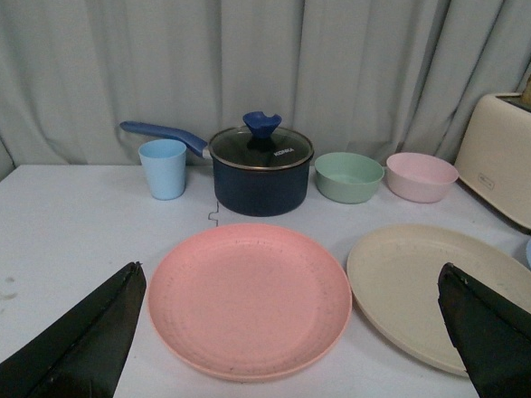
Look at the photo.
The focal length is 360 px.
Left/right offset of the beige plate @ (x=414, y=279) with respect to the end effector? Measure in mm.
Right by 198 millimetres
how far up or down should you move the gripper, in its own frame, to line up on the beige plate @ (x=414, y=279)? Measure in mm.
Down by 255 millimetres
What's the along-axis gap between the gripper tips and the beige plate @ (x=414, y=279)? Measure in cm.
Approx. 25.7 centimetres
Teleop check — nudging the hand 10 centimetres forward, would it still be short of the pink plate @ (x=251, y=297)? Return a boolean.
True
